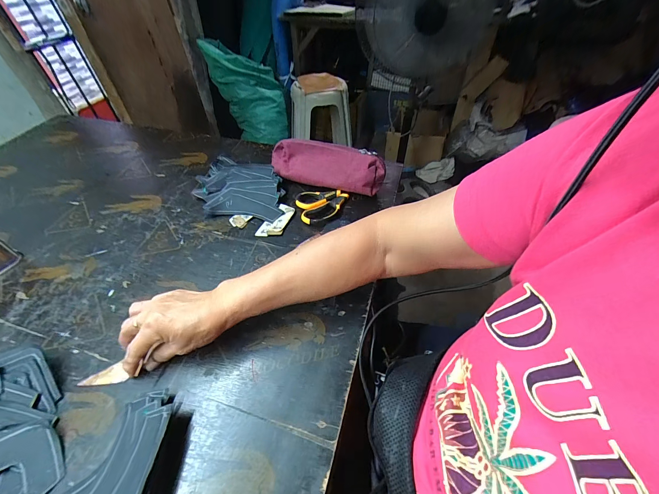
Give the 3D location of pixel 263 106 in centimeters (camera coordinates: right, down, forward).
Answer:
(-38.4, -82.2, 171.4)

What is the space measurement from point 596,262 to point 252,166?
20.99 inches

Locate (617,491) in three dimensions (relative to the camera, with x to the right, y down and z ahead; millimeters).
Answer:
(146, 124, 149)

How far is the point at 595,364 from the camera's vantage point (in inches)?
6.65

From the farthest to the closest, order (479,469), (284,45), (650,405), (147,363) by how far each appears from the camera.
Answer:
(284,45), (147,363), (479,469), (650,405)

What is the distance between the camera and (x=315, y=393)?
1.123ft

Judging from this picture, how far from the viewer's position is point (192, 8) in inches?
80.53

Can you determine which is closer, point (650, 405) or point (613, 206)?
point (650, 405)

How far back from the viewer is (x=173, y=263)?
0.48m

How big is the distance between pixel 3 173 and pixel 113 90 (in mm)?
687

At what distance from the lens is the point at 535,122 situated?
1474 mm

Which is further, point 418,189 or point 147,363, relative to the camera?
point 418,189

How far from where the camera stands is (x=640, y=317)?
0.505ft

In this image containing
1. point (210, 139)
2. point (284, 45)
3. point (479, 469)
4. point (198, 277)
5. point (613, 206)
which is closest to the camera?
point (613, 206)

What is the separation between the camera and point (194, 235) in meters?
0.52

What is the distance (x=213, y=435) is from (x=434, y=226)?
32.0cm

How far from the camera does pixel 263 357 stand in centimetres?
37.2

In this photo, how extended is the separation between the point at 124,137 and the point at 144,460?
2.505 feet

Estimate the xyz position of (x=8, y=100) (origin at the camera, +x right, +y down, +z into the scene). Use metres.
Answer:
(-1.204, -0.549, 1.103)

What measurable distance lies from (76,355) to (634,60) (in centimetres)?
207.7

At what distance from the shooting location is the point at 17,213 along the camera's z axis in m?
0.57

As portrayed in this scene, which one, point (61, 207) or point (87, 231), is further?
point (61, 207)
